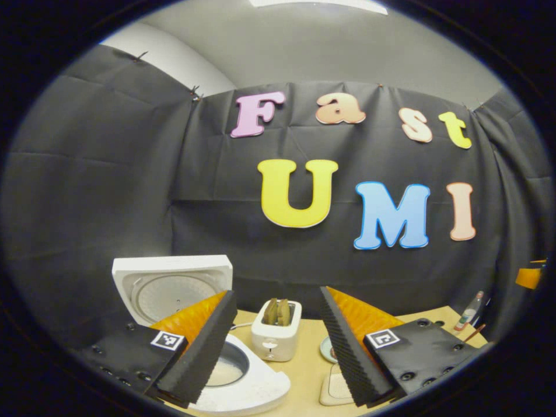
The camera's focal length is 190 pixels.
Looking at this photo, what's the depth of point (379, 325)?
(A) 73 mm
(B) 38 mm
(A) 73 mm
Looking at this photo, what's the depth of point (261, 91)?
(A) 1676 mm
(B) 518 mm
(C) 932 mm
(C) 932 mm
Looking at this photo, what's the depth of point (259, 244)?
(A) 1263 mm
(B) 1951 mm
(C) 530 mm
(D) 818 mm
(D) 818 mm
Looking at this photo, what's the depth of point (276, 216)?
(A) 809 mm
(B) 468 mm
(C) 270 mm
(A) 809 mm
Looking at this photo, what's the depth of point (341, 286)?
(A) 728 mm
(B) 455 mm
(A) 728 mm
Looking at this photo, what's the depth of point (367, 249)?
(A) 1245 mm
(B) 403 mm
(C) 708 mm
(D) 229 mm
(C) 708 mm
